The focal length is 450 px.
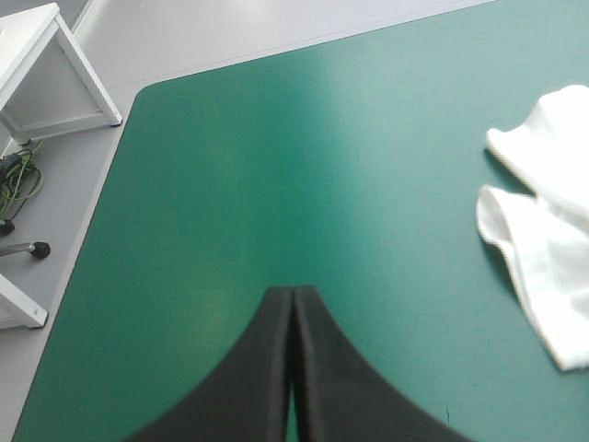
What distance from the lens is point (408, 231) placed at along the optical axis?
41.9cm

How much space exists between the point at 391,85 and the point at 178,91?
32.9 centimetres

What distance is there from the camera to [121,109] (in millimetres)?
2309

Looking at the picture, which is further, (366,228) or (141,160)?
(141,160)

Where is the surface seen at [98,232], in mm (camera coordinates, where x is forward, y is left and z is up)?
(519, 217, -39)

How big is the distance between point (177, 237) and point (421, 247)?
0.249 m

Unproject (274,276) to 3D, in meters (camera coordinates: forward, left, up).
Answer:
(0.419, 0.015, -0.072)

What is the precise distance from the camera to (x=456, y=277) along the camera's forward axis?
37.7cm

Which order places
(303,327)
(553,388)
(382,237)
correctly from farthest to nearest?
(382,237)
(553,388)
(303,327)

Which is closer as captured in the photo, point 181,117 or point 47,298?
point 181,117

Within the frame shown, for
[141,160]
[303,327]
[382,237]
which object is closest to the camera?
[303,327]

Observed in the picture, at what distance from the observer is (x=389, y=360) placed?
344mm

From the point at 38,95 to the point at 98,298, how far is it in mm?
2146

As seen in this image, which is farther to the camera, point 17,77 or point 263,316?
point 17,77

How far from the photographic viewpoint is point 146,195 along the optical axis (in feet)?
1.787

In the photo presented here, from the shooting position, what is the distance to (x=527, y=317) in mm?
343

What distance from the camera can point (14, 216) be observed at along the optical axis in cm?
200.8

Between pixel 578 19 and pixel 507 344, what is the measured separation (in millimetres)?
462

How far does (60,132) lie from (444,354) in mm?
2477

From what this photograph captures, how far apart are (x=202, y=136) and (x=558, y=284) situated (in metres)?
0.436

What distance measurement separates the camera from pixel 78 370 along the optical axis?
399 mm

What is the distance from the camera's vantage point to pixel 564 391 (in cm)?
30.4

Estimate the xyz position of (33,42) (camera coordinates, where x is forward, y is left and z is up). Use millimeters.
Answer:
(1752, 979, 593)
